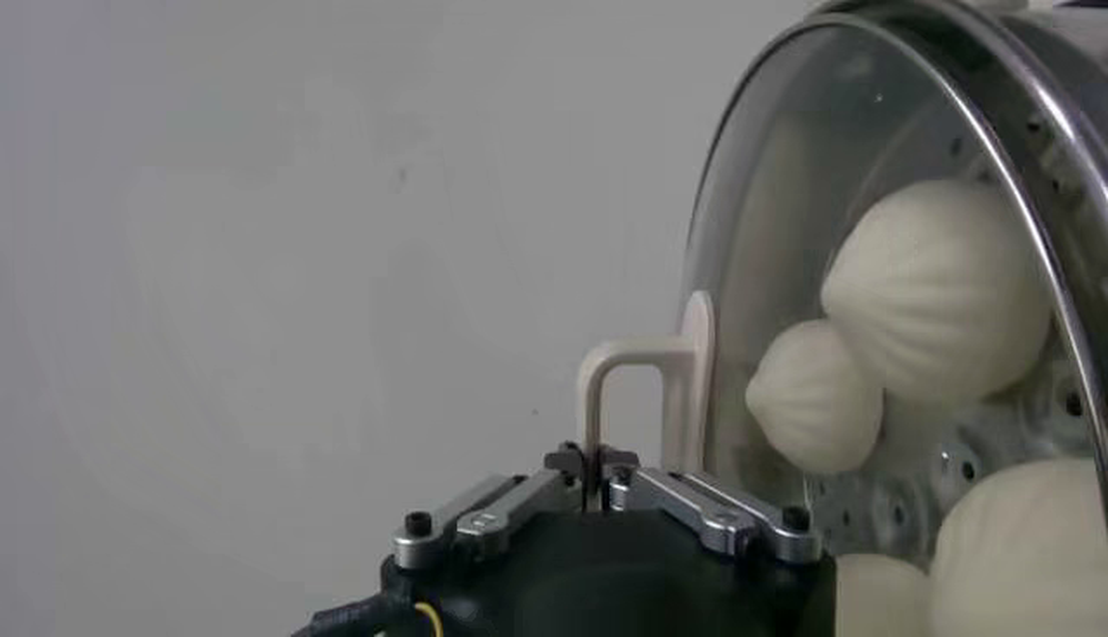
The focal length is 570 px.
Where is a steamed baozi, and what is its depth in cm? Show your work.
Location: (814, 400)
Edge pixels: (771, 345), (861, 462)
Apparent size = √((861 - 771)² + (462 - 345)²) = 148 px
True size ≈ 6.7 cm
Distance from the camera = focal length × true size / apparent size = 570 × 6.7 / 148 = 25.8 cm
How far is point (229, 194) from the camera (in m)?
0.546
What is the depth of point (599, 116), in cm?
54.0
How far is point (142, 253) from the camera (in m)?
0.552
